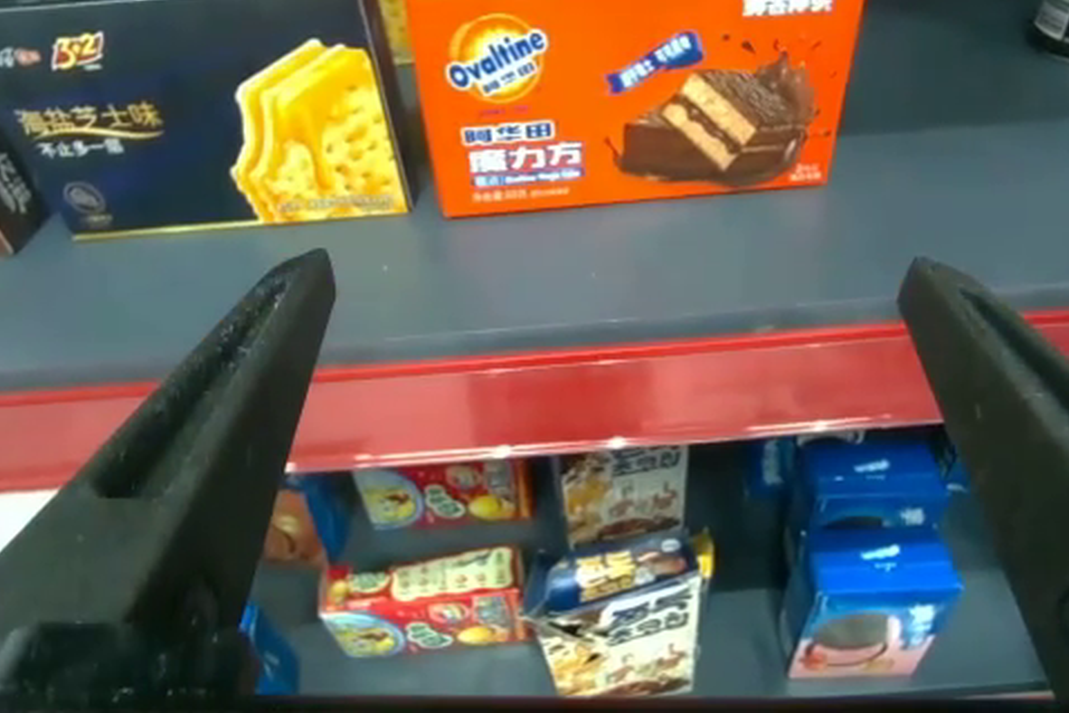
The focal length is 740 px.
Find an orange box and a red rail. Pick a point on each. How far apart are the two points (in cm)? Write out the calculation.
Orange box: at (640, 72), depth ≈ 29.4 cm
Red rail: at (582, 392), depth ≈ 28.0 cm
Difference across the image ≈ 12.9 cm
Depth difference = 29.4 - 28.0 = 1.4 cm
Straight-line distance = √(difference across the image² + depth difference²) = √(12.9² + 1.4²) = 13.0 cm
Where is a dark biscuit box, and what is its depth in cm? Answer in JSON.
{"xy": [180, 99], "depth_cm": 29.4}
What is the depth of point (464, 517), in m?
0.690
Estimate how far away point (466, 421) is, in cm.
28.4
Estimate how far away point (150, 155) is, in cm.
31.2
